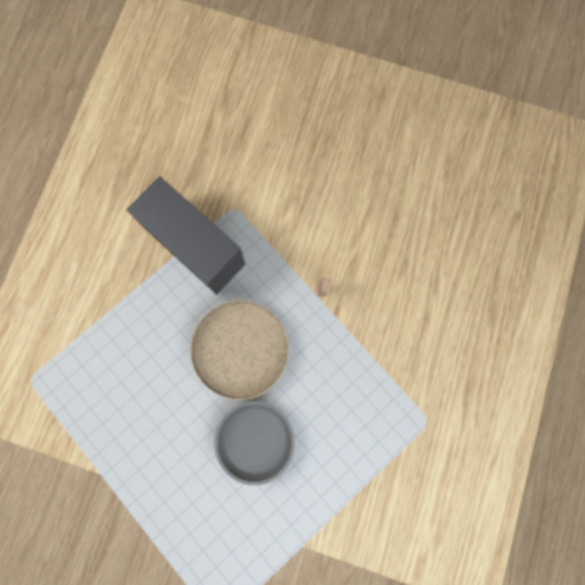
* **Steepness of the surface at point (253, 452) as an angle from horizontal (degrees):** 0 degrees
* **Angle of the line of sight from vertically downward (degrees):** 9 degrees
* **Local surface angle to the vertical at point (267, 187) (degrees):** 90 degrees
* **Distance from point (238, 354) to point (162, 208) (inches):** 9 inches
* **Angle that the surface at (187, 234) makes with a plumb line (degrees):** 90 degrees
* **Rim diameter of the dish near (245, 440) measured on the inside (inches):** 4 inches
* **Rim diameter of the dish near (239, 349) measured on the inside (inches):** 5 inches
